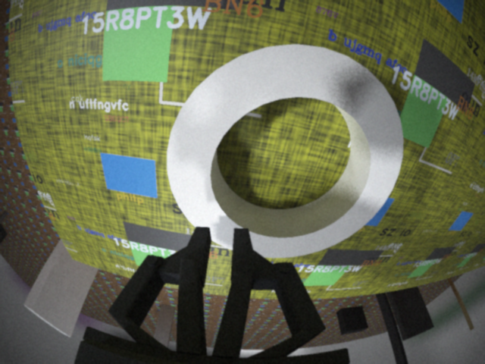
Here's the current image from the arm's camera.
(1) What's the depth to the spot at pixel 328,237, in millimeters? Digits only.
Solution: 116
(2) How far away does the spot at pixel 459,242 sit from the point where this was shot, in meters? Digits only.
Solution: 0.176
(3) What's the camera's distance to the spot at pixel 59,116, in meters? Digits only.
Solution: 0.097
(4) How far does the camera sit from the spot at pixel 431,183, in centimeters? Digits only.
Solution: 12.2
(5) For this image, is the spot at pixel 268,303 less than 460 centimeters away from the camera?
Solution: Yes.
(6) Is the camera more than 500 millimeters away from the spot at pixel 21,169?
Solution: Yes.
